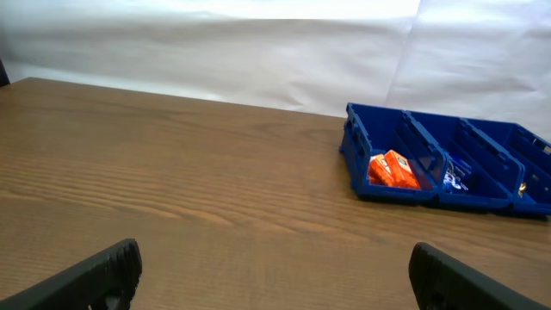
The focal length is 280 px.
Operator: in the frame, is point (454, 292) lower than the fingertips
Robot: yes
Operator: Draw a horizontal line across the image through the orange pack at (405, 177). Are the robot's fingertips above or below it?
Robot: below
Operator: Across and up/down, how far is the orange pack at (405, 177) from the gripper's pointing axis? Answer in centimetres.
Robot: 16.5 cm right; 11.9 cm down
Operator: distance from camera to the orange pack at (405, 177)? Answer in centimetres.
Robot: 37.3 cm
